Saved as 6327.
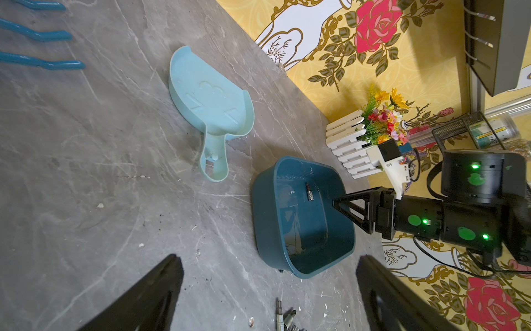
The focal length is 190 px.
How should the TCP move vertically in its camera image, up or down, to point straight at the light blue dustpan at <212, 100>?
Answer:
up
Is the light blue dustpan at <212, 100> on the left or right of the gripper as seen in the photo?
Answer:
left
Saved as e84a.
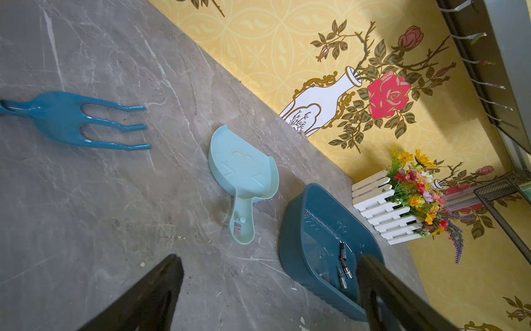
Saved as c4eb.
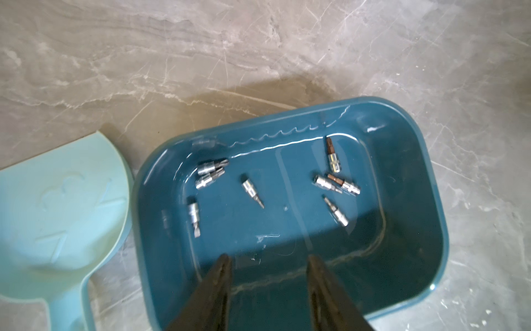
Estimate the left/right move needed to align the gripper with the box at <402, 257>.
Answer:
5.3 inches to the right
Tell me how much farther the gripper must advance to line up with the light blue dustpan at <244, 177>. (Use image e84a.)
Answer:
approximately 8.9 inches
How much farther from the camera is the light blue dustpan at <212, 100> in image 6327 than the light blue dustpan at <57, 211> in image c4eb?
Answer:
4.2 inches
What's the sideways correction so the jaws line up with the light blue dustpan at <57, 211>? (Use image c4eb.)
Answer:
8.7 inches to the left
